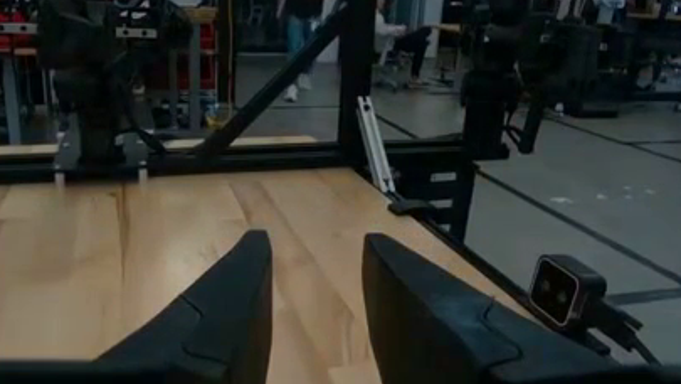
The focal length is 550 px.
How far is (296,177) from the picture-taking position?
0.771m

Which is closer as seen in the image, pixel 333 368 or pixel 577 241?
pixel 333 368

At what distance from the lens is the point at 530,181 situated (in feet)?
11.773

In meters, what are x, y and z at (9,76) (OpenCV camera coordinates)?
(-1.762, -0.611, 2.683)

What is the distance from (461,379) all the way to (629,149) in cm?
496.9

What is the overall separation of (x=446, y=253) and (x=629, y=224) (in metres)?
2.797

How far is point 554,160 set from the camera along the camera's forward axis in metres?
4.042

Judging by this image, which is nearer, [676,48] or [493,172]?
[493,172]

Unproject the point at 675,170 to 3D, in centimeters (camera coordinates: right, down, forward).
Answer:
(229.8, -15.2, 402.8)

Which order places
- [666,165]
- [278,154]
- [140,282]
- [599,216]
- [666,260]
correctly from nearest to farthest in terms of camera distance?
[140,282]
[278,154]
[666,260]
[599,216]
[666,165]

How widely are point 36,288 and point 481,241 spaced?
241.0 cm

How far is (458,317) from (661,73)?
6692 mm

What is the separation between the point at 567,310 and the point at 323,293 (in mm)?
193

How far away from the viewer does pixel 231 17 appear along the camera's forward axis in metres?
4.675

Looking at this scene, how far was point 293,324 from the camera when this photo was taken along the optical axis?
1.434 feet

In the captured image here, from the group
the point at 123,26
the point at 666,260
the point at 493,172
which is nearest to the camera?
the point at 123,26

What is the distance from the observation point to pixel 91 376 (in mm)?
34

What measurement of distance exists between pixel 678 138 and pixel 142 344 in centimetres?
573.6

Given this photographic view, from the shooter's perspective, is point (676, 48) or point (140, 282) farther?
point (676, 48)

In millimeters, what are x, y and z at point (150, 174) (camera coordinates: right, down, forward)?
(-264, -24, 730)

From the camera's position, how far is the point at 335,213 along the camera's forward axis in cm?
66.1

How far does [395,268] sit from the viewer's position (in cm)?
8.9

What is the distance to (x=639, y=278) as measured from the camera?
8.051 ft
